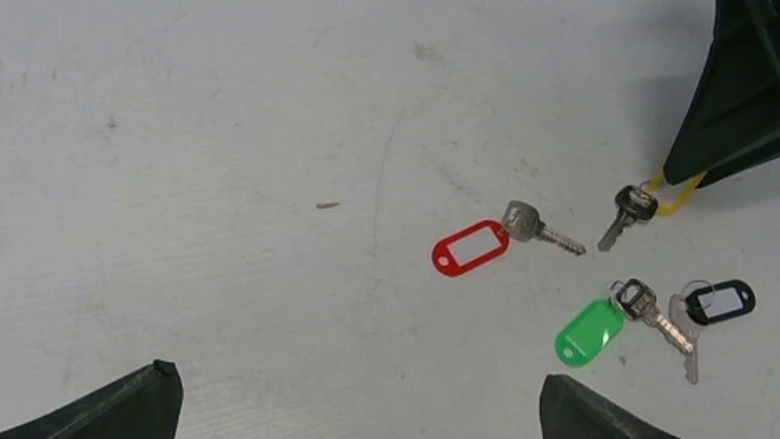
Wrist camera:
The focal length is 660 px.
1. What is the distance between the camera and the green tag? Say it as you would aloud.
thirty-six centimetres
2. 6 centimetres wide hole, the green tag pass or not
yes
